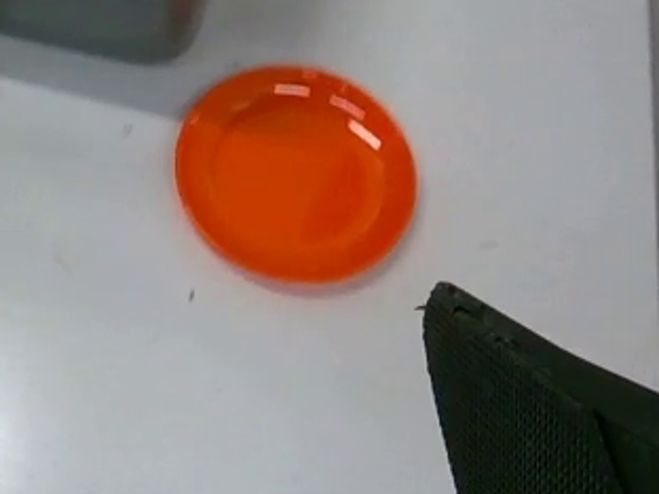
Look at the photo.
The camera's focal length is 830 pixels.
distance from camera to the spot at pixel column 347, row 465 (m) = 0.469
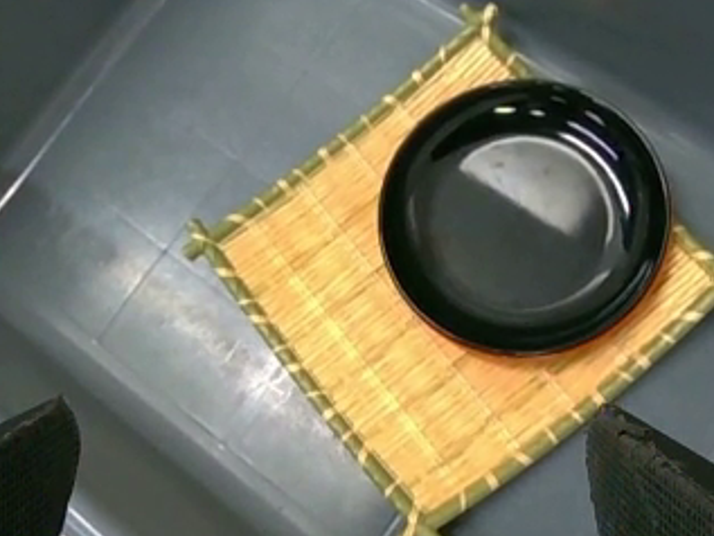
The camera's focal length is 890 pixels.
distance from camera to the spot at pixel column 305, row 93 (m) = 0.537
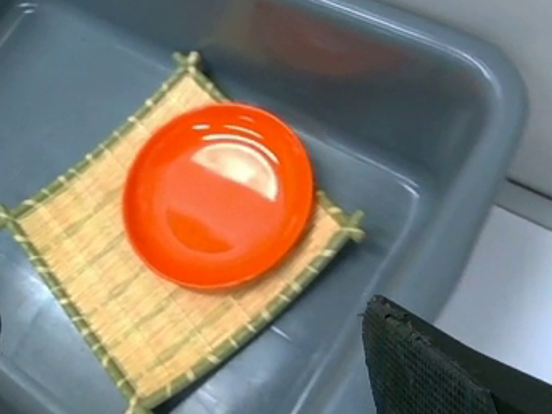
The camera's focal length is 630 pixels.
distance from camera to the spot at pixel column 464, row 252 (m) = 0.316
